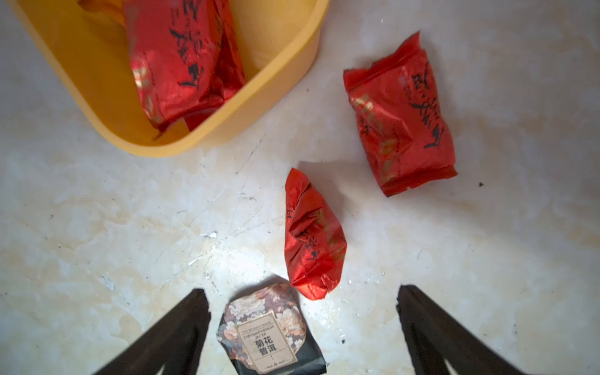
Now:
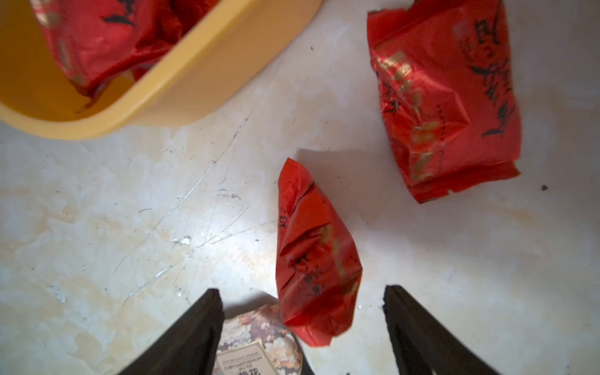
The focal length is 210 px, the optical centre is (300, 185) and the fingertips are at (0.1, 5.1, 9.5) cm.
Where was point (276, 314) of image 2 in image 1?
[285, 290]
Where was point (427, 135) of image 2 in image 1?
[388, 148]
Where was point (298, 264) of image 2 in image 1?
[301, 235]
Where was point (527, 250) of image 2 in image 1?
[473, 232]
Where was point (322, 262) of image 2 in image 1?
[318, 235]
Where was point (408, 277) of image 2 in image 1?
[386, 257]
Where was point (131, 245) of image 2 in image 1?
[170, 240]
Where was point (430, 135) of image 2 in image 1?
[390, 148]
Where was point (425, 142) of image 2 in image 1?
[387, 153]
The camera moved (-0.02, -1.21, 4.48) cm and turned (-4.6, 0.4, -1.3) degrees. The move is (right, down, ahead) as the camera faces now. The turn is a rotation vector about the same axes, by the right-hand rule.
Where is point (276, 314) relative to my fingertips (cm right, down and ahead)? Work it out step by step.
Match in image 1: (285, 290)
Lens distortion: small
With the camera's turn undone = (285, 290) rotated by (4.6, -0.4, 1.3) degrees = (282, 269)
Disparity in y = 269 − 314 = -45 px
Pixels from centre = 269 − 185 = 84 px
Depth = (focal length × move down − pixels from centre × move ahead) / disparity = (210 × (-1.21) − 84 × 4.48) / (-45) = (-254.1 − 376.32) / (-45) = -630.42 / (-45) = 14.0 cm
Right of the camera ≈ -1.6 cm
Down from the camera ≈ 8.0 cm
Offset = (right, down, depth) − fingertips = (-1.6, 8.0, 14.0) − (0.1, 5.1, 9.5) = (-1.7, 2.9, 4.5) cm
Would closing now pinch that exact spot? no
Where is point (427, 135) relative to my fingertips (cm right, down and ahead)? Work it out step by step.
Match in image 1: (388, 148)
Lens distortion: small
With the camera's turn undone = (388, 148) rotated by (4.6, -0.4, 1.3) degrees = (389, 133)
Disparity in x = 389 − 427 = -38 px
Pixels from centre = 389 − 300 = 89 px
Depth = (focal length × move right − pixels from centre × move ahead) / disparity = (210 × (-0.02) − 89 × 4.48) / (-38) = (-4.2 − 398.72) / (-38) = -402.92 / (-38) = 10.6 cm
Right of the camera ≈ 6.4 cm
Down from the camera ≈ -2.3 cm
Offset = (right, down, depth) − fingertips = (6.4, -2.3, 10.6) − (0.1, 5.1, 9.5) = (6.3, -7.4, 1.1) cm
Would closing now pinch that exact spot? no
